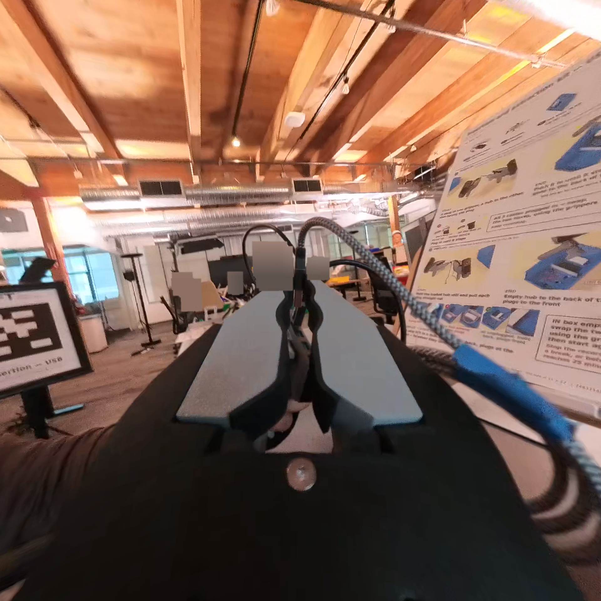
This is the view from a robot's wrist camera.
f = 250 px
distant one of pixel 235,327, pixel 50,470 ... pixel 50,470
pixel 417,33 camera distance ... 284.4 centimetres
pixel 495,294 observed depth ... 33.0 centimetres
pixel 169,120 depth from viewpoint ... 361.6 centimetres
pixel 50,470 ↔ pixel 378,283 distance ... 297.6 centimetres
estimated 3D distance, pixel 417,33 to pixel 495,294 ... 405.6 centimetres
nearer to lens (pixel 44,532 / pixel 378,283) ... pixel 44,532
